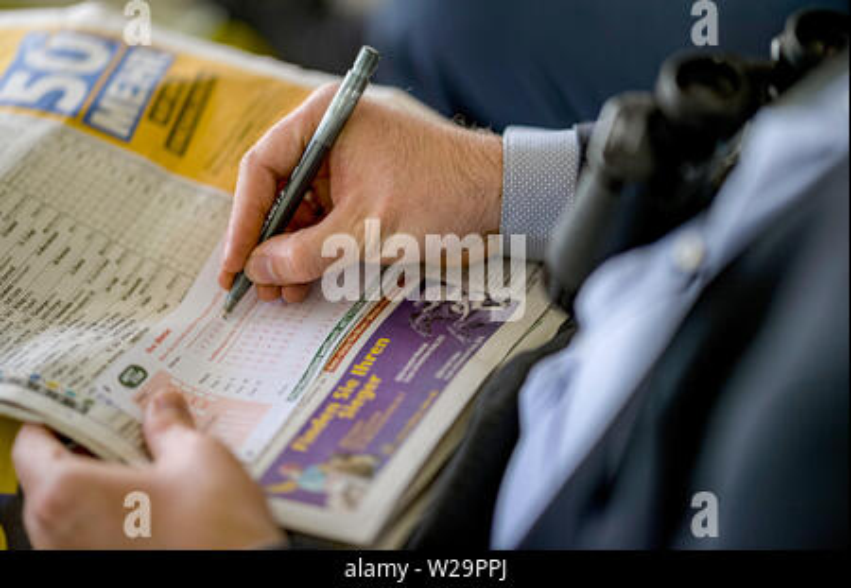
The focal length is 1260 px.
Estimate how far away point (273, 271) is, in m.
0.55
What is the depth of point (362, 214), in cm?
56.6
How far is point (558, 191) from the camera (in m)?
0.59
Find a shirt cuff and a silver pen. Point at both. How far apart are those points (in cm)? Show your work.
Shirt cuff: at (538, 184), depth ~ 58.9 cm
Silver pen: at (311, 159), depth ~ 56.3 cm
Offset across the image ~ 10.4 cm
Depth offset = 58.9 - 56.3 = 2.6 cm
Straight-line distance = sqrt(offset across the image**2 + depth offset**2) = sqrt(10.4**2 + 2.6**2) = 10.7 cm
